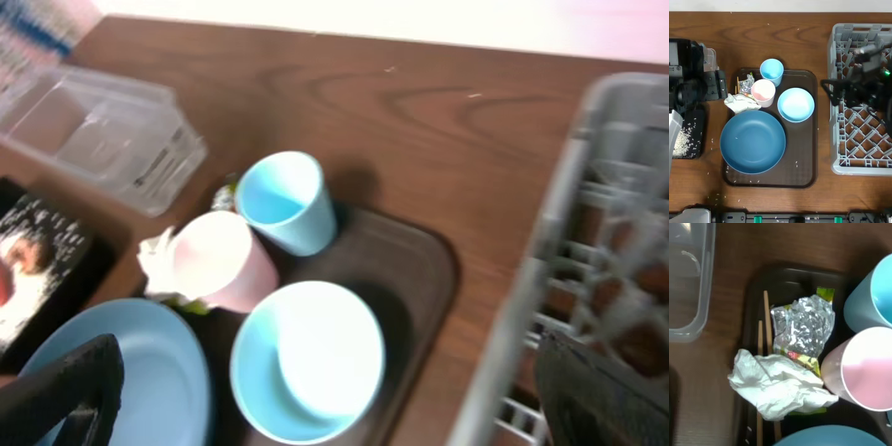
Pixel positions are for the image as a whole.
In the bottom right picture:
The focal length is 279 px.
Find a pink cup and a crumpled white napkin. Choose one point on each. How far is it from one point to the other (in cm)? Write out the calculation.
Pink cup: pixel (876, 369), depth ≈ 29.5 cm
Crumpled white napkin: pixel (776, 385), depth ≈ 29.0 cm
Difference in the image plane ≈ 10.7 cm
Depth difference = 29.5 - 29.0 = 0.5 cm
Straight-line distance = sqrt(difference in the image plane^2 + depth difference^2) = sqrt(10.7^2 + 0.5^2) = 10.7 cm
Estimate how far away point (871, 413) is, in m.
0.335
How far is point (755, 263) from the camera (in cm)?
33.2
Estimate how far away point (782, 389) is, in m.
0.291
